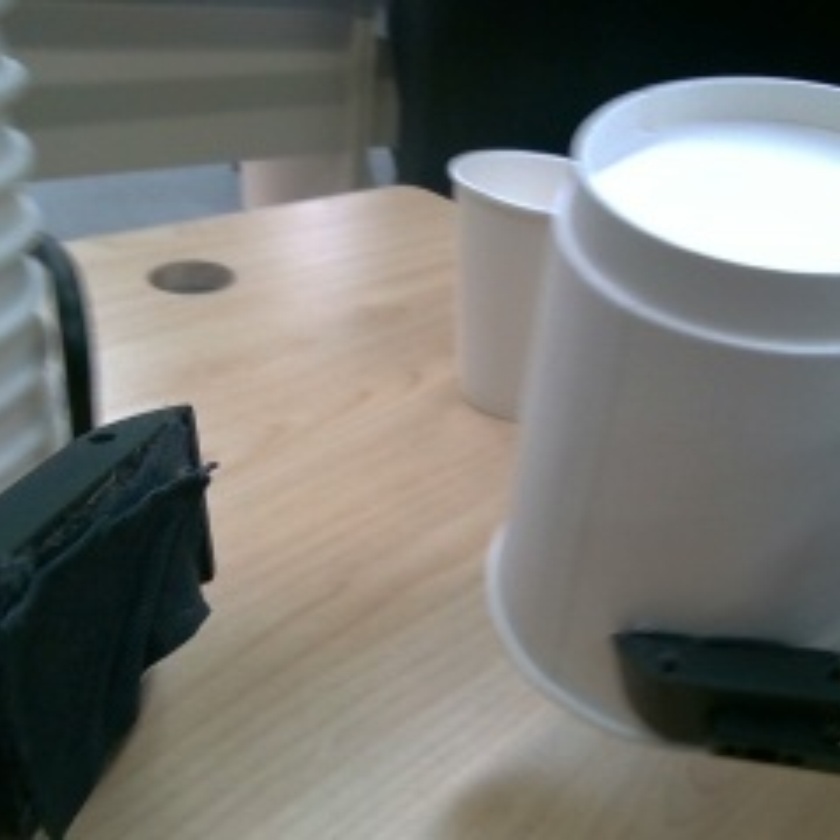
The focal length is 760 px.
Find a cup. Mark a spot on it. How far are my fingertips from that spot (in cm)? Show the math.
Where the fingertips would meet: at (568, 470), depth ≈ 11.4 cm
Cup: at (502, 285), depth ≈ 33.4 cm
Forward = object depth - fingertip depth = 33.4 - 11.4 = 22.0 cm
Right of the fingertips ≈ -1.0 cm
Down from the fingertips ≈ -6.7 cm
Total distance = √(forward² + right² + down²) = √(22.0² + (-1.0)² + (-6.7)²) = 23.0 cm
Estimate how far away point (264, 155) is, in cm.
179.0
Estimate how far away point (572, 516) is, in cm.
14.0
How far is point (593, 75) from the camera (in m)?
1.37
